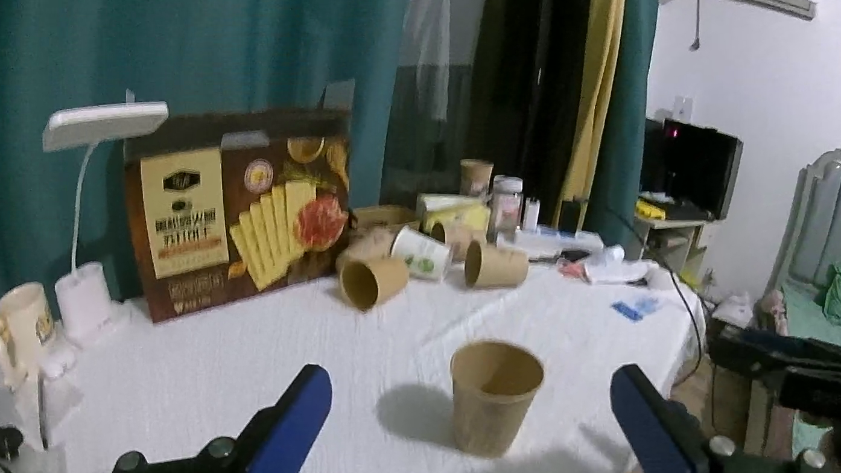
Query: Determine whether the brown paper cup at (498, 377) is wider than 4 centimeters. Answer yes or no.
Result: yes
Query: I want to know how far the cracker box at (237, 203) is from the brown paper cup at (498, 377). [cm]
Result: 38.1 centimeters
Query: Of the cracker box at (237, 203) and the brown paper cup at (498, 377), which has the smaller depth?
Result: the brown paper cup
